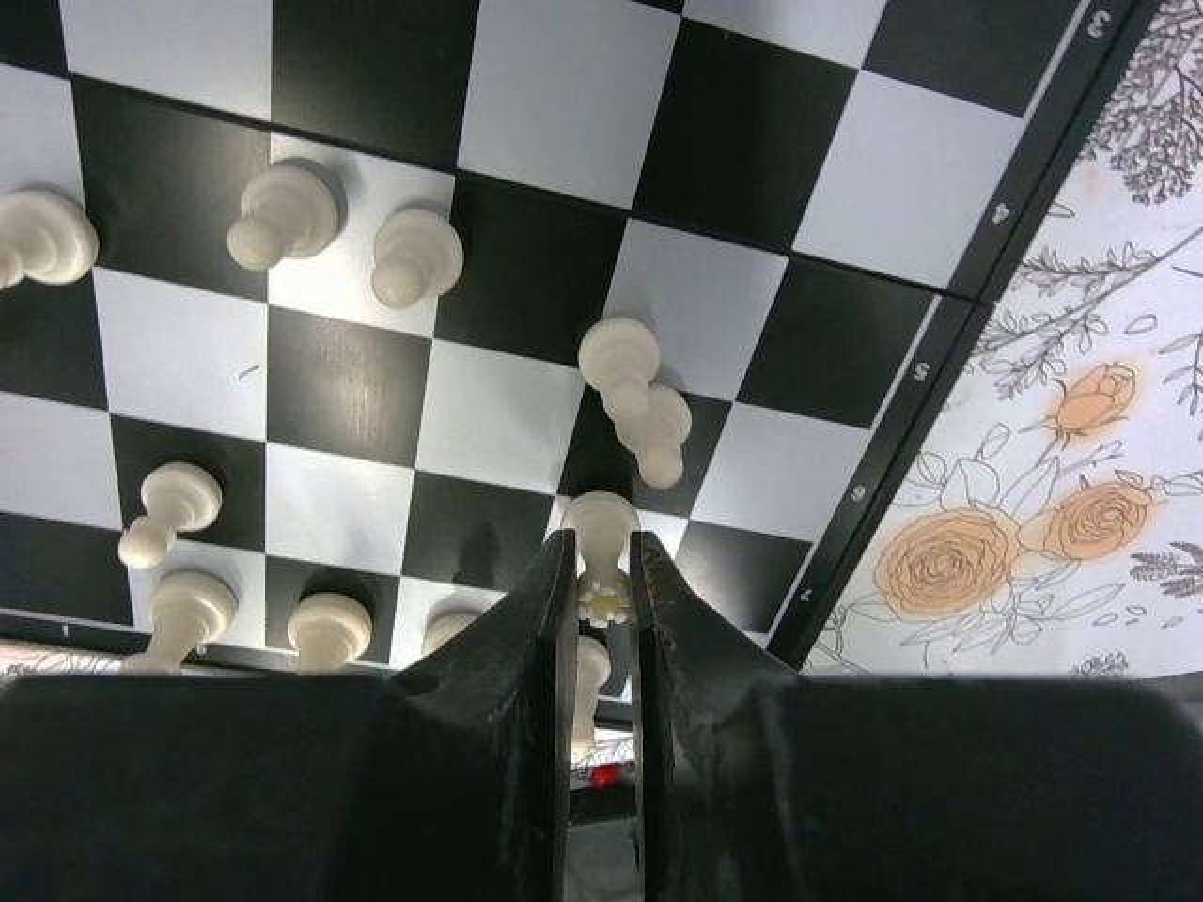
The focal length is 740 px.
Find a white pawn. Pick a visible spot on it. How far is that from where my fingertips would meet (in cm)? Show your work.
Where the fingertips would meet: pixel (600, 555), depth ≈ 14.9 cm
White pawn: pixel (47, 235), depth ≈ 12.4 cm
Ahead = object depth − fingertip depth = 12.4 − 14.9 = -2.5 cm
Right of the fingertips ≈ -9.4 cm
Down from the fingertips ≈ -5.7 cm
Straight-line distance = √(ahead² + right² + down²) = √((-2.5)² + (-9.4)² + (-5.7)²) = 11.3 cm
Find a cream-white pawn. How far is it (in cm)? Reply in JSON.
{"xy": [290, 207], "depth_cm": 12.1}
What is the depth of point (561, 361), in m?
0.15
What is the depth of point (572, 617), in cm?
11.8
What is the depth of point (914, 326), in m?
0.15
